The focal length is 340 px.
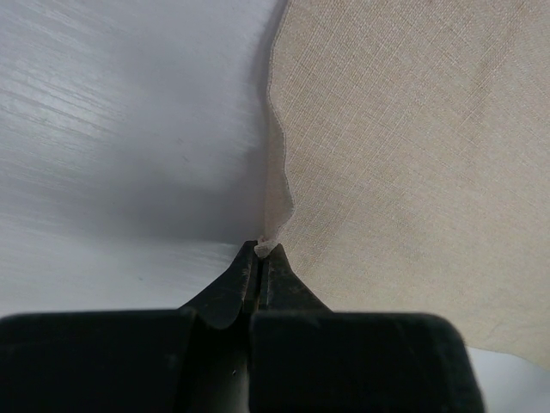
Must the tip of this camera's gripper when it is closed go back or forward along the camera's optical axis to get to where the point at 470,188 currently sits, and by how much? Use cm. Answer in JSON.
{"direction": "forward", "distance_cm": 2.3}

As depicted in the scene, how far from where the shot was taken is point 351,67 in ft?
0.412

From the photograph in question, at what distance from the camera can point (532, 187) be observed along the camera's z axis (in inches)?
7.28

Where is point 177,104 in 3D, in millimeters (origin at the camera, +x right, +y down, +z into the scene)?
(-34, -37, 115)

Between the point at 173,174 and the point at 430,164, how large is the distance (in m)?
0.116

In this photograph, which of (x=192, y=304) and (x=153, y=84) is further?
(x=153, y=84)

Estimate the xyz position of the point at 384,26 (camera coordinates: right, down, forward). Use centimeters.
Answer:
(3.9, -6.7, 12.1)

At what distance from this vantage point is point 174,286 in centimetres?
15.6

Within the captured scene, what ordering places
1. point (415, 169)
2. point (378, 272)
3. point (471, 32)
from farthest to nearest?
point (378, 272) > point (415, 169) > point (471, 32)

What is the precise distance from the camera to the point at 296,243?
16.0 cm

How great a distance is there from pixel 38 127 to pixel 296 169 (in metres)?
0.092

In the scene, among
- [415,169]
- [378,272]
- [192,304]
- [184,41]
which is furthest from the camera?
[378,272]

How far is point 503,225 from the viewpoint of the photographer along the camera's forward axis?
19.4 cm

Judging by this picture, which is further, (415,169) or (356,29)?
(415,169)

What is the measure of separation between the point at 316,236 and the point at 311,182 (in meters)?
0.029

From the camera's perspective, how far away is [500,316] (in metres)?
0.246

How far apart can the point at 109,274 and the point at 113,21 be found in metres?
0.097

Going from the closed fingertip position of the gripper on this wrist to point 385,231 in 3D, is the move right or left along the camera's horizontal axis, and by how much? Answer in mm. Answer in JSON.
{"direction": "right", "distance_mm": 61}

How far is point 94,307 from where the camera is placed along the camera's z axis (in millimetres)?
149

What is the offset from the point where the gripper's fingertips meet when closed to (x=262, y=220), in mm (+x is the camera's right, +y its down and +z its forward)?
(-1, -12, 1)

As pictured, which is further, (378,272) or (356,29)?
(378,272)

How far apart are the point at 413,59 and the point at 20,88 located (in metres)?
0.136

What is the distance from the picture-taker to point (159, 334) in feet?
0.108

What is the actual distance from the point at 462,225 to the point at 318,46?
129 millimetres

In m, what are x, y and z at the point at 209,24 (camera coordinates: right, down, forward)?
(-0.021, -0.059, 0.105)

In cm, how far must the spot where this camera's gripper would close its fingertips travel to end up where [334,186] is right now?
4.2

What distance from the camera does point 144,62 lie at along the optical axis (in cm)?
10.6
